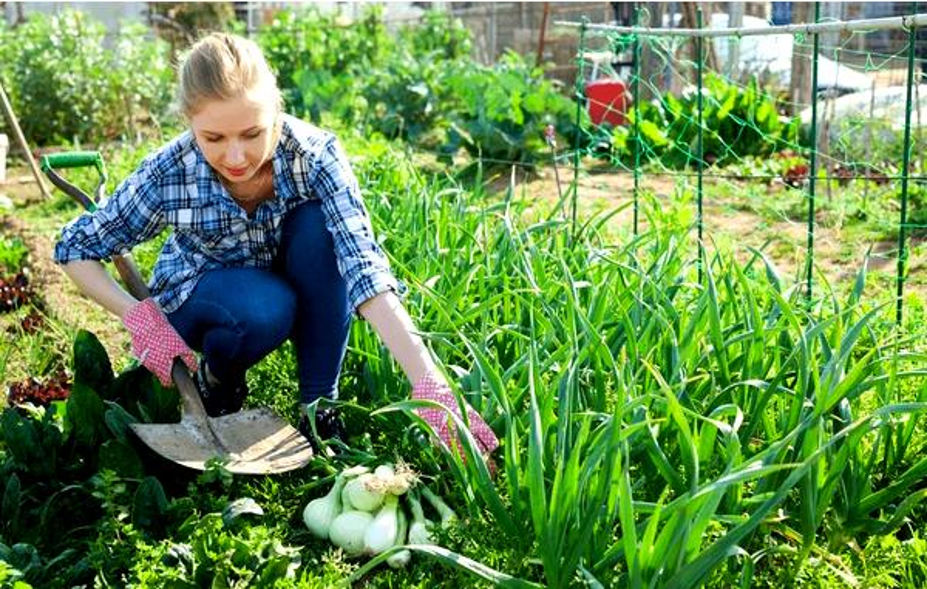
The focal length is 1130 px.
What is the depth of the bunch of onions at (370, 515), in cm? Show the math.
Edge pixels: (302, 513), (455, 513)
Physical span ≈ 27.7 cm
Span in the image = 455 - 302 = 153 px
Depth = focal length × physical span / span in the image = 1130 × 27.7 / 153 = 204.6 cm
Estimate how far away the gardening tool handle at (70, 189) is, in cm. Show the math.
Edge pixels: (41, 170), (106, 170)
Physical span ≈ 15.6 cm
Span in the image = 106 - 41 = 65 px
Depth = focal length × physical span / span in the image = 1130 × 15.6 / 65 = 271.2 cm
